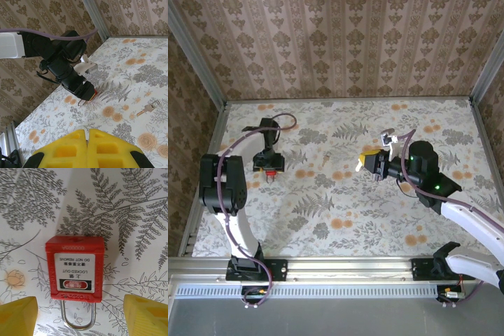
What's the gripper-frame vertical offset between the gripper's line and the red padlock at pixel x=74, y=273? Report lengths in inches. Answer in JSON. Use signs: + is up. Answer: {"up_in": 0.7}
depth of the red padlock at pixel x=74, y=273
Report lengths in inches. Answer in JSON. Answer: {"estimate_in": 3.7}
